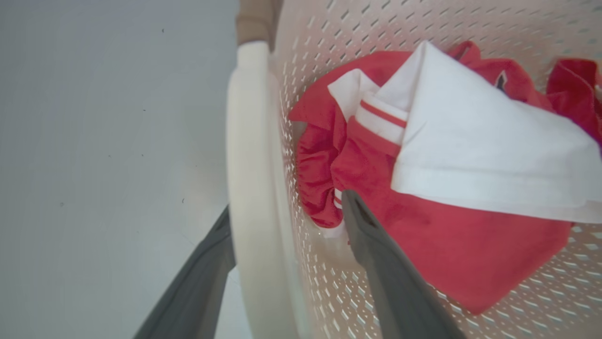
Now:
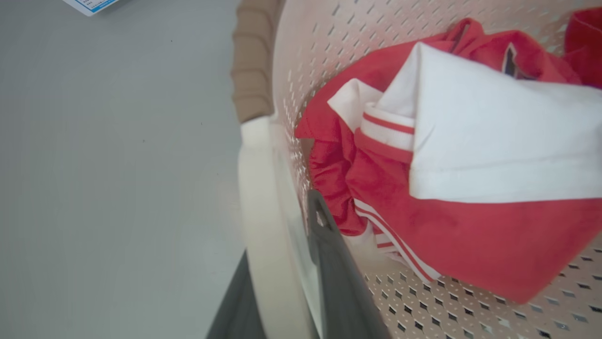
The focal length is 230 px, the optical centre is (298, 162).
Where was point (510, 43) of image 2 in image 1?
[502, 70]
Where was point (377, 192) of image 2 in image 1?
[359, 183]
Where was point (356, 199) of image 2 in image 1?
[337, 190]
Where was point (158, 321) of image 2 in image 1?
[105, 287]
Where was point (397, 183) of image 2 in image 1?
[380, 176]
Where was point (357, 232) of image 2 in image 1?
[331, 224]
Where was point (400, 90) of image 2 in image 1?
[399, 83]
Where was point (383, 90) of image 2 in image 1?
[381, 85]
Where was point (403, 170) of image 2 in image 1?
[388, 163]
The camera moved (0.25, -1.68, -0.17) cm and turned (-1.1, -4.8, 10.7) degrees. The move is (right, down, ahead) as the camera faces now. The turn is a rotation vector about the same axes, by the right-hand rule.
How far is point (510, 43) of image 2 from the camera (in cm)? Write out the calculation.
Same point in image 1: (502, 70)
Lens distortion: too large to triangulate
Estimated depth: about 14.8 cm
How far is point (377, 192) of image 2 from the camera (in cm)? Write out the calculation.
Same point in image 1: (359, 183)
Lens distortion: small
Corrected for the turn = (359, 183) rotated by (1.1, 4.8, -10.7) degrees = (382, 165)
Shift in y = 165 - 192 = -27 px
Pixels from centre = 165 - 162 = 3 px
Depth = (focal length * move down - pixels from centre * move ahead) / shift = (230 * (-1.68) - 3 * (-0.17)) / (-27) = (-386.4 - (-0.51)) / (-27) = -385.89 / (-27) = 14.3 cm
